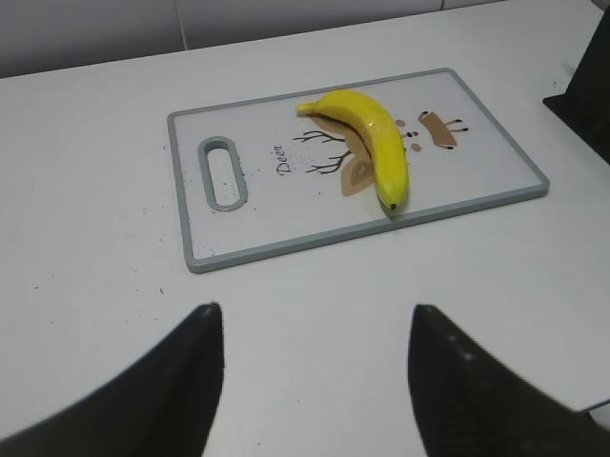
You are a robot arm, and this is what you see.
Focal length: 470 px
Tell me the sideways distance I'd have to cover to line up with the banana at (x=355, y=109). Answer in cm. Should be 4.6 cm right.
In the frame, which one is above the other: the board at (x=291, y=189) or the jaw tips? In the frame, the board at (x=291, y=189) is above the jaw tips.
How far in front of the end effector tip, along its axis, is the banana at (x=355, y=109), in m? 0.411 m ahead.
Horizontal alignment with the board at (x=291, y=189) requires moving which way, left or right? For the board at (x=291, y=189), it's left.
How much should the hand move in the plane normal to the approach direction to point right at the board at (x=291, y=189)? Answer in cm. Shift 2.1 cm left and 6.9 cm down.
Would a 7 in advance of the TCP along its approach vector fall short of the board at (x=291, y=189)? yes
